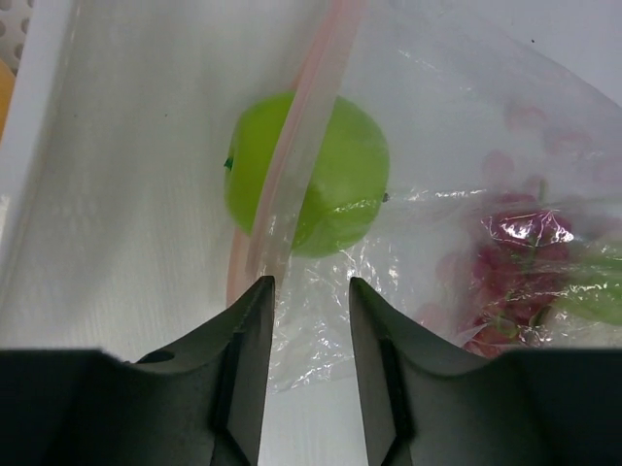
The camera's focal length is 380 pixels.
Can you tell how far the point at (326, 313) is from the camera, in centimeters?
24.6 cm
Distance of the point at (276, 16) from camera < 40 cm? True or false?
True
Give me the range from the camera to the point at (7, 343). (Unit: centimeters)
19.6 cm
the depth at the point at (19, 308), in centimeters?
19.7 cm
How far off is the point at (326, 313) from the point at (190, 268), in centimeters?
8.9 cm
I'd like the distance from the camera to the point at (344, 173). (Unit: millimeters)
147 mm
